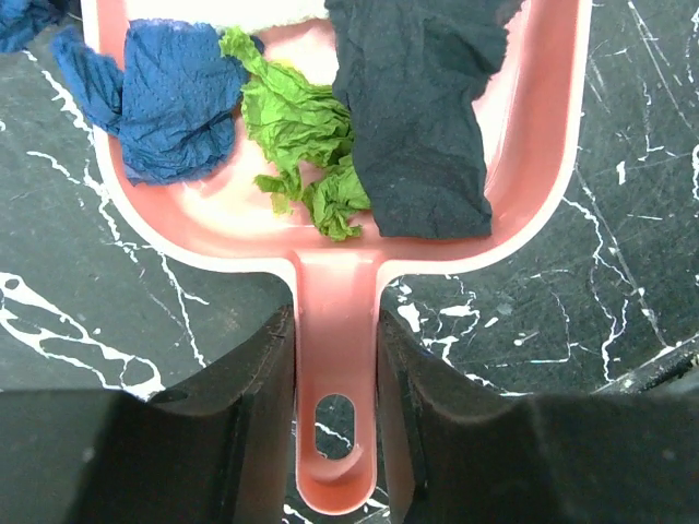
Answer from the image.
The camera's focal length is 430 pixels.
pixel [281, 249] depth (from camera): 139 mm.
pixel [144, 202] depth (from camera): 131 mm.
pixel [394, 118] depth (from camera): 105 mm.
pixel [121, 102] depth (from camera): 117 mm.
